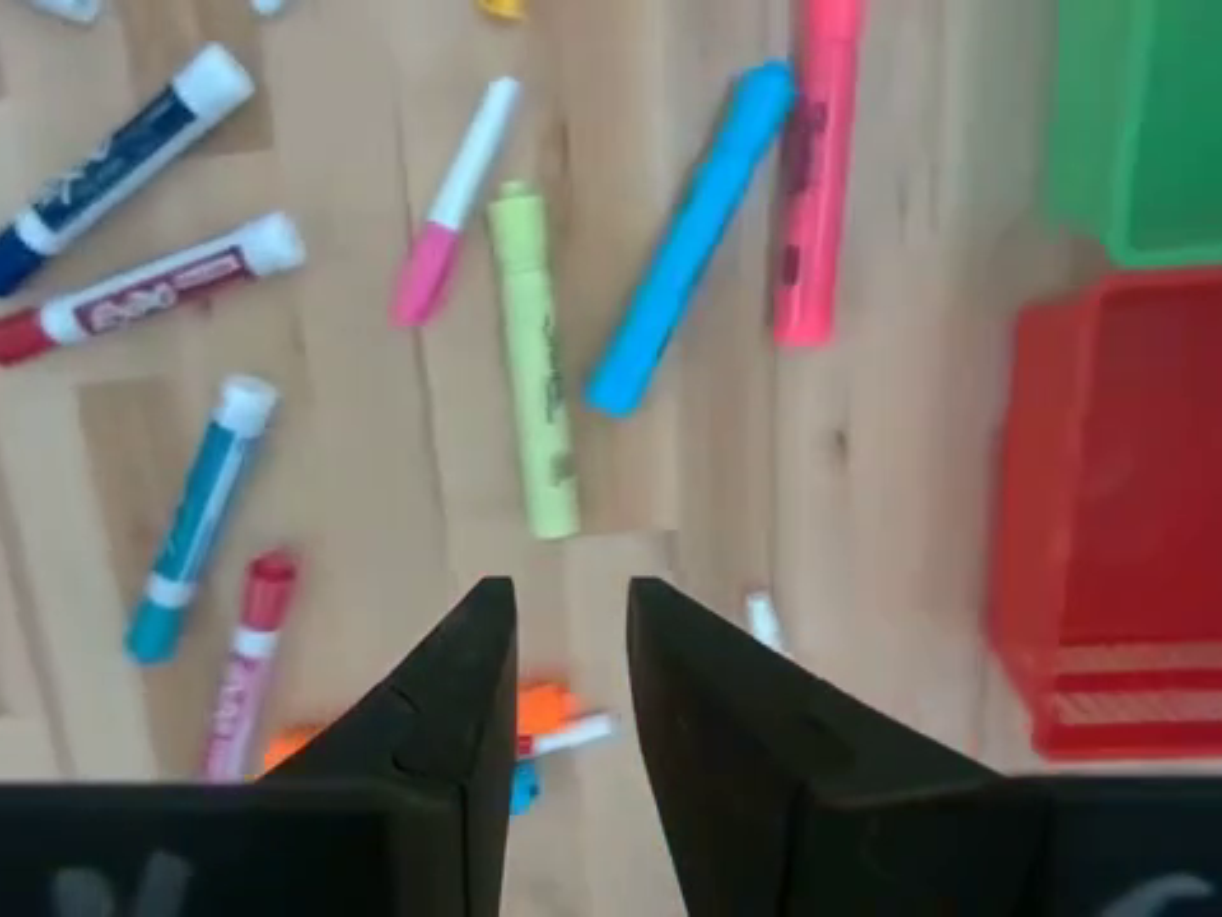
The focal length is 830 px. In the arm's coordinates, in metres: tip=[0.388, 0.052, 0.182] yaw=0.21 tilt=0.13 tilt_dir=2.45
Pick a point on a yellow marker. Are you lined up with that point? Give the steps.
Yellow marker: pixel (533, 360)
Spot straight below the gripper: (567, 379)
Gap right in the image ≈ -0.011 m
Gap up in the image ≈ 0.010 m
Image right, in the arm's axes = (cos(yaw), sin(yaw)) = (cos(0.21), sin(0.21)) = (0.978, 0.208)
Image up, in the arm's axes = (-sin(yaw), cos(yaw)) = (-0.208, 0.978)
Move = gap right × image right + gap up × image up = -0.011 × (0.978, 0.208) + 0.010 × (-0.208, 0.978) = (-0.013, 0.007) m
Goal = tip + move = (0.388, 0.052) + (-0.013, 0.007) = (0.375, 0.059) m
Length of the move = √((-0.013)² + 0.007²) = 0.015 m
Lined up (within 0.02 m)? 0.015 < 0.02, so yes
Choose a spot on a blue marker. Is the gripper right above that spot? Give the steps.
Blue marker: pixel (691, 235)
Spot straight below the gripper: (567, 379)
Gap right in the image ≈ 0.038 m
Gap up in the image ≈ 0.050 m
Image right, in the arm's axes = (cos(yaw), sin(yaw)) = (cos(0.21), sin(0.21)) = (0.978, 0.208)
Image up, in the arm's axes = (-sin(yaw), cos(yaw)) = (-0.208, 0.978)
Move = gap right × image right + gap up × image up = 0.038 × (0.978, 0.208) + 0.050 × (-0.208, 0.978) = (0.027, 0.057) m
Goal = tip + move = (0.388, 0.052) + (0.027, 0.057) = (0.415, 0.109) m
Length of the move = √(0.027² + 0.057²) = 0.063 m
Lined up (within 0.02 m)? 0.063 ≥ 0.02, so no
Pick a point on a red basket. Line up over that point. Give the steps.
Red basket: pixel (1164, 520)
Spot straight below the gripper: (567, 379)
Gap right in the image ≈ 0.217 m
Gap up in the image ≈ -0.047 m
Image right, in the arm's axes = (cos(yaw), sin(yaw)) = (cos(0.21), sin(0.21)) = (0.978, 0.208)
Image up, in the arm's axes = (-sin(yaw), cos(yaw)) = (-0.208, 0.978)
Move = gap right × image right + gap up × image up = 0.217 × (0.978, 0.208) + (-0.047) × (-0.208, 0.978) = (0.222, -0.001) m
Goal = tip + move = (0.388, 0.052) + (0.222, -0.001) = (0.610, 0.051) m
Length of the move = √(0.222² + (-0.001)²) = 0.222 m
Lined up before moving (within 0.02 m)? 0.222 ≥ 0.02, so no
